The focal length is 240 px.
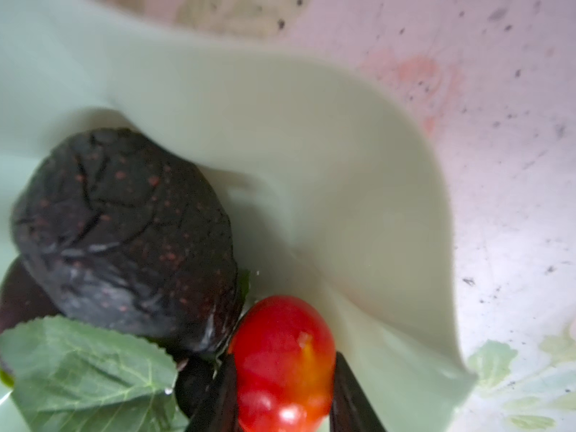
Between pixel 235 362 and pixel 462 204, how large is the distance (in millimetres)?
110

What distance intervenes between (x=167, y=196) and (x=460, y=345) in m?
0.182

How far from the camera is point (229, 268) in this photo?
0.095 m

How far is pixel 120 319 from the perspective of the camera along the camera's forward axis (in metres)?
0.070

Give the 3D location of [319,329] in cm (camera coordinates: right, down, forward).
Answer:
(1.1, 3.9, 8.7)

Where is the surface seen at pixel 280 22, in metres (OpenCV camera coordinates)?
(-0.003, -0.058, 0.081)

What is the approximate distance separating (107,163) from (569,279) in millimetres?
203

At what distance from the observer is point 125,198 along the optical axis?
7.1cm

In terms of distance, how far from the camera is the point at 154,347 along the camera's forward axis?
0.078 m

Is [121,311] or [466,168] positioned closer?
[121,311]

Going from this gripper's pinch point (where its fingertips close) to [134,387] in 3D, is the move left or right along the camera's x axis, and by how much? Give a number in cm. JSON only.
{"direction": "left", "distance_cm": 5.3}

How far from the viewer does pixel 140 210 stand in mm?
72

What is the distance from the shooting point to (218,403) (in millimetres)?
66

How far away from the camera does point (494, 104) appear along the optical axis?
0.288 ft

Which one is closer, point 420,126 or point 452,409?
point 420,126

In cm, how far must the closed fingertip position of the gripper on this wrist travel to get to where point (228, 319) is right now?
2.7

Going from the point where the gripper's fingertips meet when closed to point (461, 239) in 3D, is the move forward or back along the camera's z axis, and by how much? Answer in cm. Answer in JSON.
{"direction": "forward", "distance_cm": 2.2}

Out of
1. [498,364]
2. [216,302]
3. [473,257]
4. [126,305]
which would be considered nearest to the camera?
[126,305]

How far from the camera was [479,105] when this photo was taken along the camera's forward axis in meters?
0.088

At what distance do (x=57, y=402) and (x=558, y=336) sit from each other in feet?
0.818

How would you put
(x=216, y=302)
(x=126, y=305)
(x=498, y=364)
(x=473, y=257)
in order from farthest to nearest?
(x=498, y=364) → (x=473, y=257) → (x=216, y=302) → (x=126, y=305)

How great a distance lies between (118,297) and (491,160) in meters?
0.137

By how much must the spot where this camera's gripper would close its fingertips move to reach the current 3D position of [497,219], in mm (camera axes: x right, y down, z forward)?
(94, -54, 16)

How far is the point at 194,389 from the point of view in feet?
0.288

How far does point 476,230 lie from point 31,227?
0.160 metres

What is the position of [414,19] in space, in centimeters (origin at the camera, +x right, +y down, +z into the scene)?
(3.9, -5.7, 7.9)

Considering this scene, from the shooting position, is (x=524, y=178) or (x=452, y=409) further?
(x=452, y=409)
